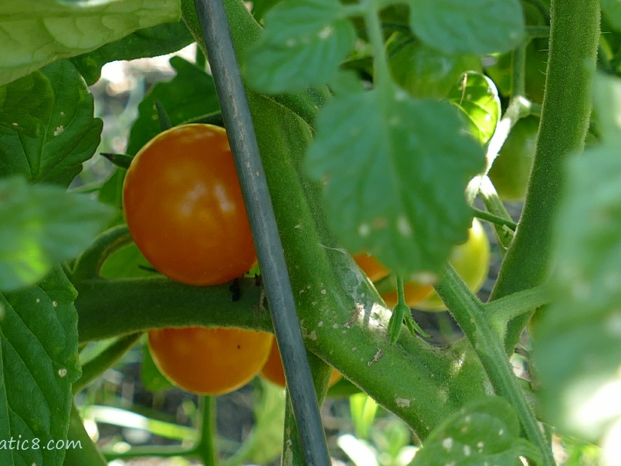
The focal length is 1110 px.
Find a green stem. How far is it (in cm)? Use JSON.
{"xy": [164, 307], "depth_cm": 22.5}
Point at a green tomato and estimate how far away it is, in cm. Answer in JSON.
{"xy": [427, 68], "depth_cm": 24.7}
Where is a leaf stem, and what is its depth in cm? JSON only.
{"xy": [104, 360], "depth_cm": 24.9}
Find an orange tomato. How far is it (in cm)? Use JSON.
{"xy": [189, 207], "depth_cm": 21.5}
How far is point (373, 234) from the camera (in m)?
0.133
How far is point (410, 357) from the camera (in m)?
0.192
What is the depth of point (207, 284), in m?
0.223
